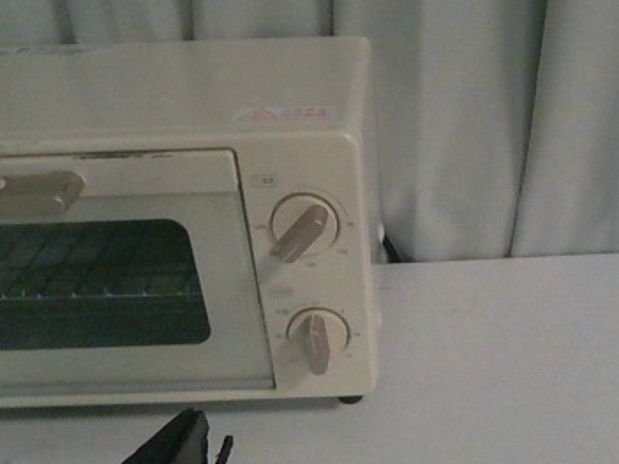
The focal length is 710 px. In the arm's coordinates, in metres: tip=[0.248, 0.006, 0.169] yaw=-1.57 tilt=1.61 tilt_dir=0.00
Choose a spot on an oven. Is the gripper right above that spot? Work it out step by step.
Oven: at (108, 223)
Spot straight below the gripper: below the image
Offset right in the image: about -0.174 m
Offset up in the image: about 0.272 m
Image right, in the arm's axes = (cos(yaw), sin(yaw)) = (cos(-1.57), sin(-1.57)) = (0.001, -1.000)
Image up, in the arm's axes = (-sin(yaw), cos(yaw)) = (1.000, 0.001)
Move = offset right * image right + offset up * image up = -0.174 * (0.001, -1.000) + 0.272 * (1.000, 0.001) = (0.272, 0.174) m
Target = tip + move = (0.248, 0.006) + (0.272, 0.174) = (0.520, 0.180) m
Length of the move = sqrt(0.272^2 + 0.174^2) = 0.323 m
Lined up (within 0.02 m)? 0.323 >= 0.02, so no
